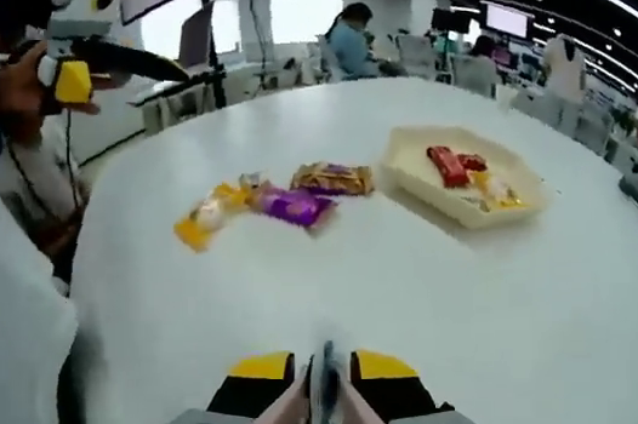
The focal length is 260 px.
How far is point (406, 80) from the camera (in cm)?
81.5
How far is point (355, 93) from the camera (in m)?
0.60
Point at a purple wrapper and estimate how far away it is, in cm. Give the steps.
Position in the image: (292, 206)
Endpoints: (289, 222), (299, 191)
Apparent span = √((299 - 289)² + (222 - 191)²) = 33 px
Physical span ≈ 3.0 cm
Distance = focal length · physical span / apparent span = 260 · 3.0 / 33 = 23.6 cm
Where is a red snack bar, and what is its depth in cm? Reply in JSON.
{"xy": [455, 176], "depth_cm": 25.3}
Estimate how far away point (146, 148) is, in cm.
44.5
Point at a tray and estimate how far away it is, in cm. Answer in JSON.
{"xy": [406, 145], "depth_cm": 31.7}
